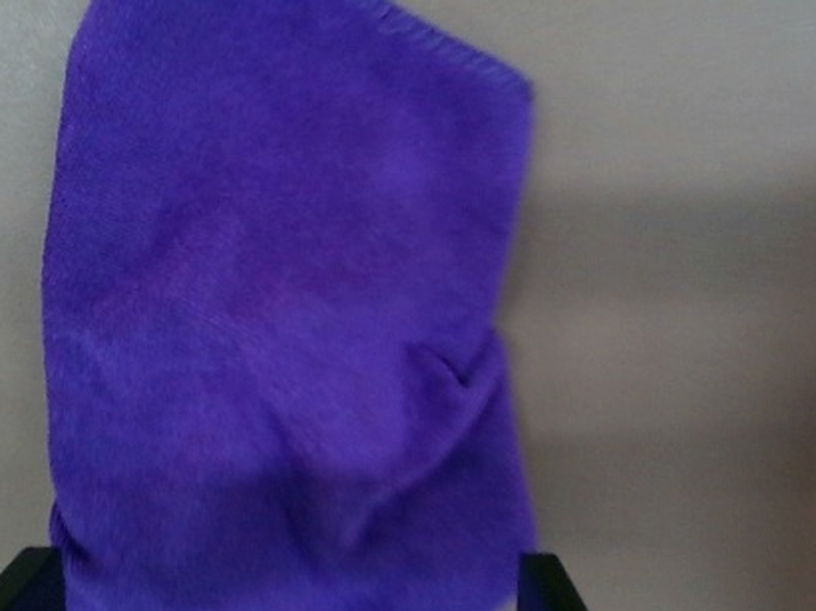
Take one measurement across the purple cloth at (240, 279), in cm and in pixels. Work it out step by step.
True size: about 12.3 cm
Endpoints: (42, 280), (500, 278)
Size in the image = sqrt((500 - 42)^2 + (280 - 278)^2) = 458 px
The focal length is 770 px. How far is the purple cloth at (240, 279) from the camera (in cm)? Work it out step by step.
Depth = focal length * true size / size in the image = 770 * 12.3 / 458 = 20.7 cm
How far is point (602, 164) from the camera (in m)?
0.213
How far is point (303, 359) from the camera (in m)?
0.205
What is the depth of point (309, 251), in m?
0.207
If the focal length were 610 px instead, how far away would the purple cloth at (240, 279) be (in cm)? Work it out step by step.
Depth = focal length * true size / size in the image = 610 * 12.3 / 458 = 16.4 cm
